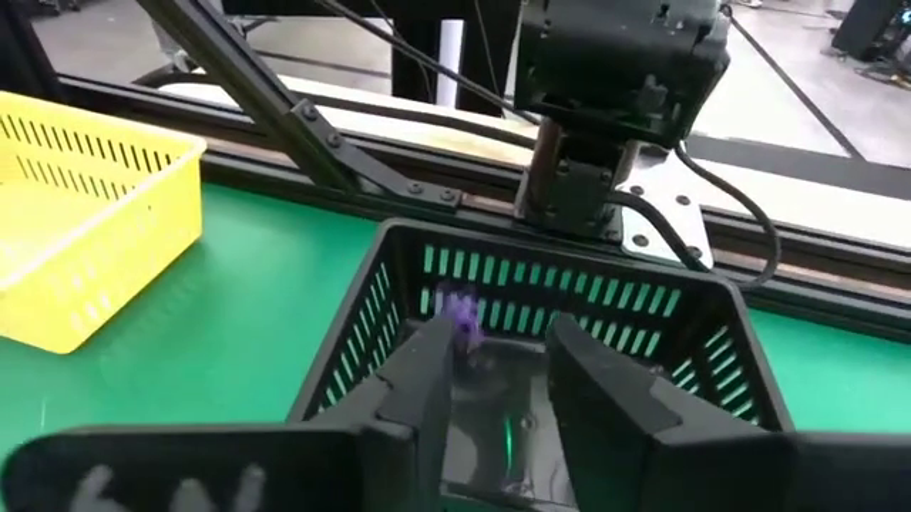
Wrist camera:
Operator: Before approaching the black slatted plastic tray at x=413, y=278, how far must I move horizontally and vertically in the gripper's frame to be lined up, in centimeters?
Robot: 3 cm to the left, 3 cm down
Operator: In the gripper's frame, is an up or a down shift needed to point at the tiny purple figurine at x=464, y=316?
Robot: Down
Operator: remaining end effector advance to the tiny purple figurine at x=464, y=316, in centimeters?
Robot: 10 cm
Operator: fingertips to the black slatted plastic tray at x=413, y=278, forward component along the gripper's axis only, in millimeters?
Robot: 106 mm
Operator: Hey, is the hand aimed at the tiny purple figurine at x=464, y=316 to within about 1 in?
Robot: No
